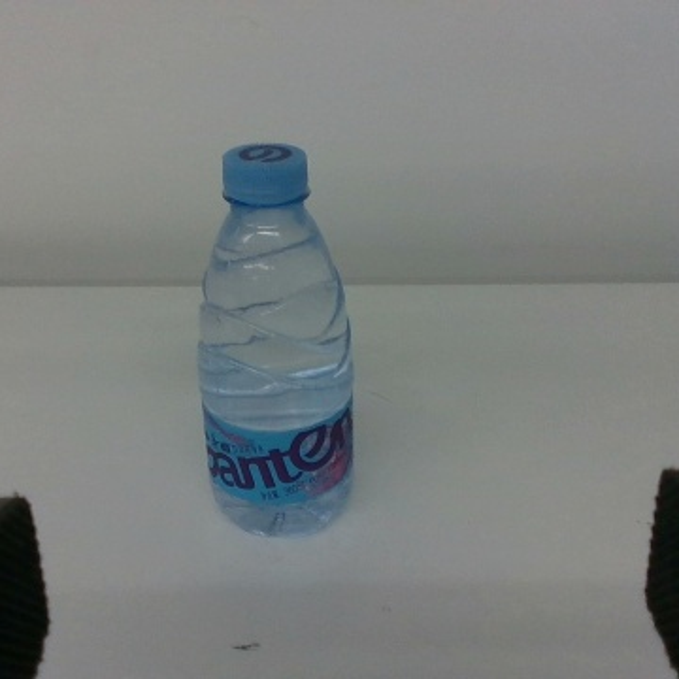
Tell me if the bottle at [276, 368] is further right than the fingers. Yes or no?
no
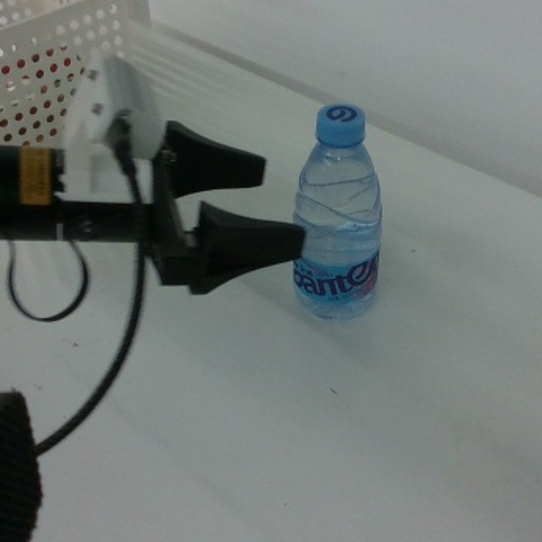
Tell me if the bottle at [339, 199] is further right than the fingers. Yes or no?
yes
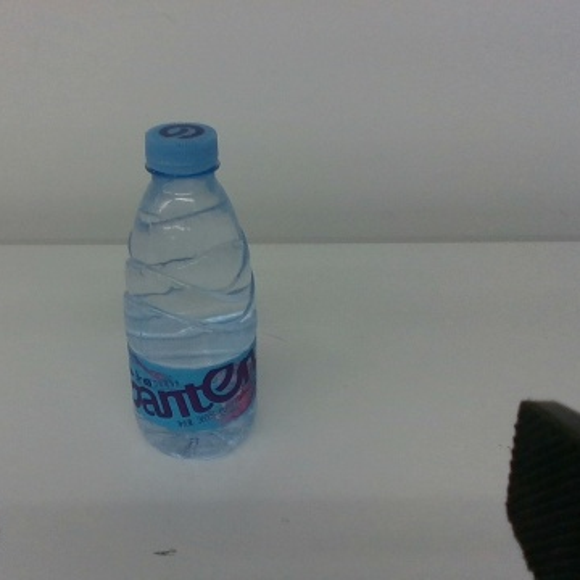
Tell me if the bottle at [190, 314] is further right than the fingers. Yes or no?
no
